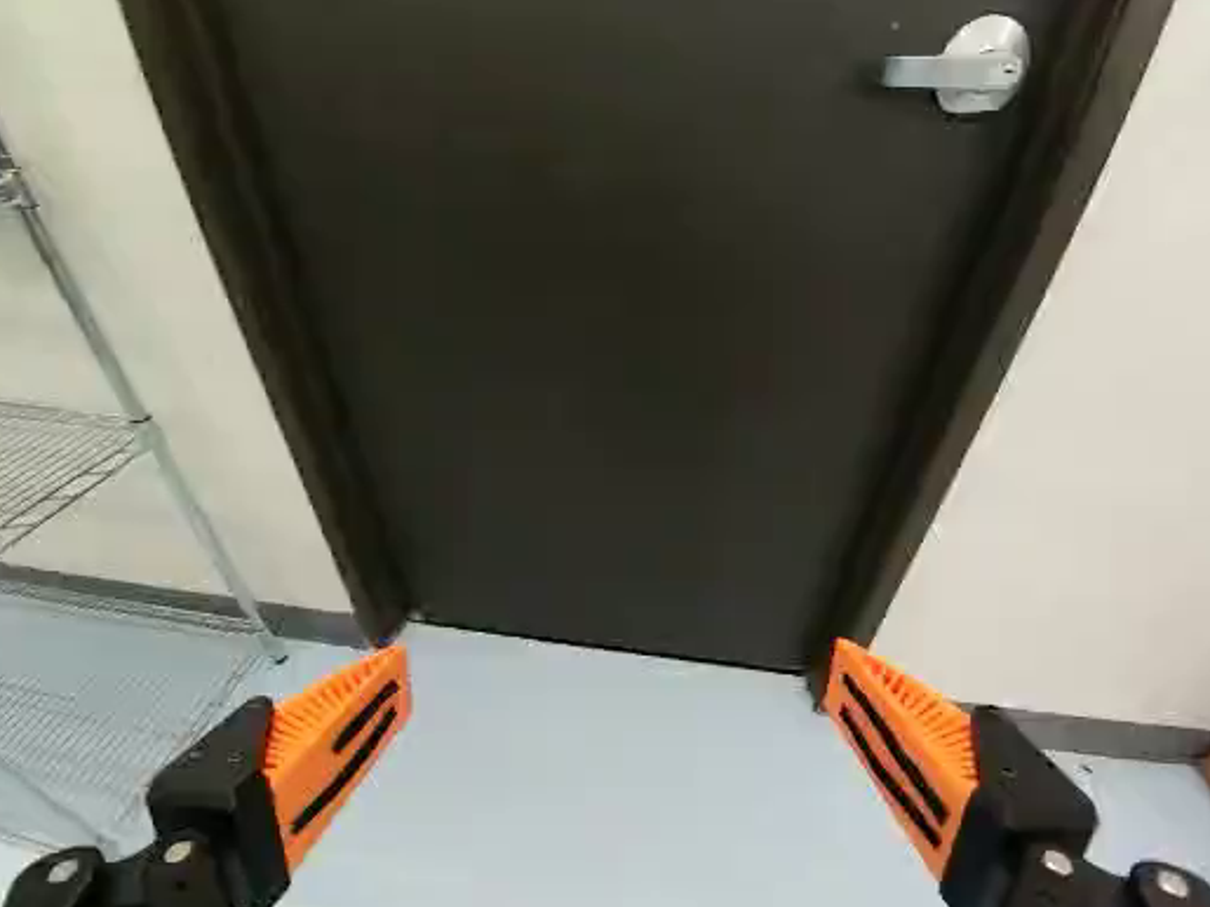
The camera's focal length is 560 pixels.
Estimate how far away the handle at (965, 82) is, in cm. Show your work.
Physical span ≈ 7.5 cm
Edges: (947, 41), (979, 114)
Span in the image = √((979 - 947)² + (114 - 41)²) = 80 px
Depth = focal length × physical span / span in the image = 560 × 7.5 / 80 = 52.5 cm
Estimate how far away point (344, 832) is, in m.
0.90
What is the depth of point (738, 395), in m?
0.79
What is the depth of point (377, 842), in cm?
88.3
